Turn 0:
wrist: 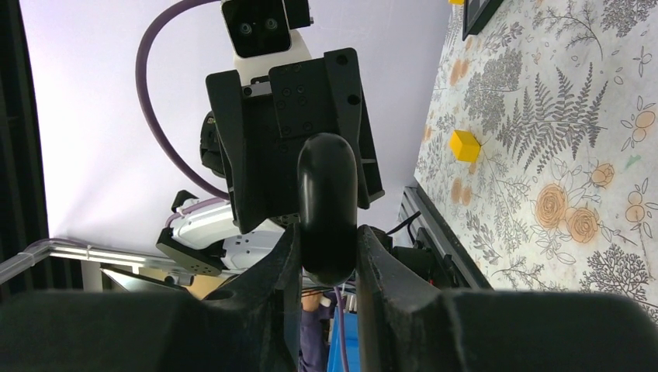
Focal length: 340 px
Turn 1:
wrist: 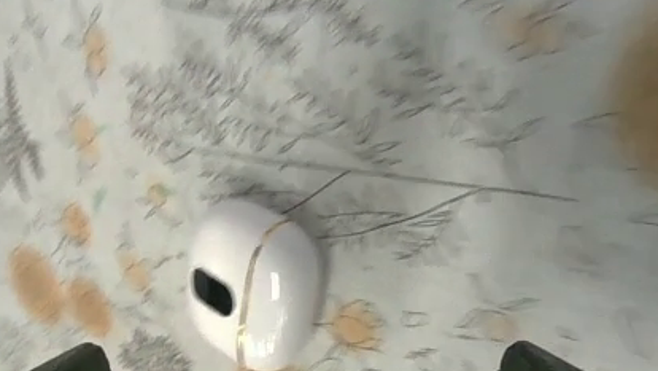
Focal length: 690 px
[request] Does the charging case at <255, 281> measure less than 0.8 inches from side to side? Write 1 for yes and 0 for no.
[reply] 0
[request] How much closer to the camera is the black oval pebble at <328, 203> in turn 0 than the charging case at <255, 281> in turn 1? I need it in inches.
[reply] 3.2
